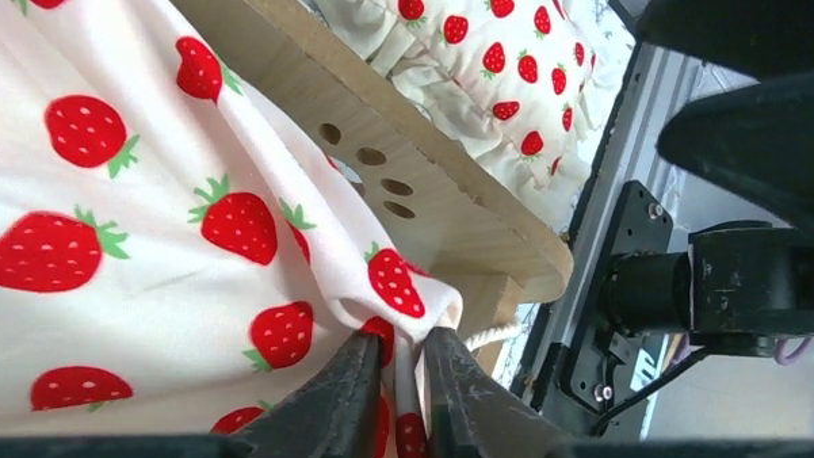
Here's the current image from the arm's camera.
1. Distance of the pillow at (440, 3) from the gripper fingertips? Give it in centimeters. Leave out the unit.
24.7
